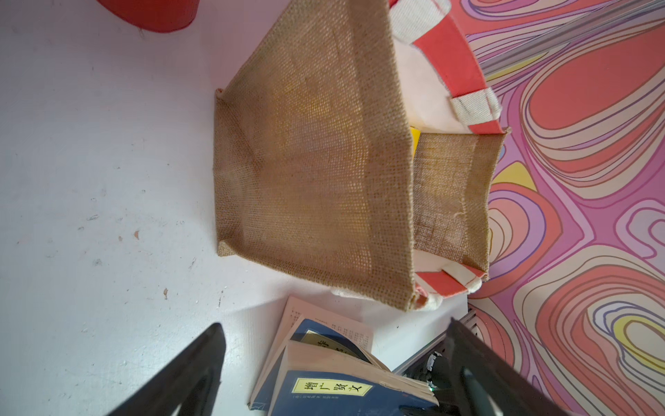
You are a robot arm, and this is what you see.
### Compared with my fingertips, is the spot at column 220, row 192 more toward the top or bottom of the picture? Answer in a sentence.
The spot at column 220, row 192 is nearer the top of the picture than the fingertips.

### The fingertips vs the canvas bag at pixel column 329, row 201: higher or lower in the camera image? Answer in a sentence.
In the camera image, the fingertips appear lower than the canvas bag at pixel column 329, row 201.

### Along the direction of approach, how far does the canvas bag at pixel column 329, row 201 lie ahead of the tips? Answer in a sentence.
Counting only the direction the gripper points, the canvas bag at pixel column 329, row 201 is ahead of the jaw tips by 8 centimetres.

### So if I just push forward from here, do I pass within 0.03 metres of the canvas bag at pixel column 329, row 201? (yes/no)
yes

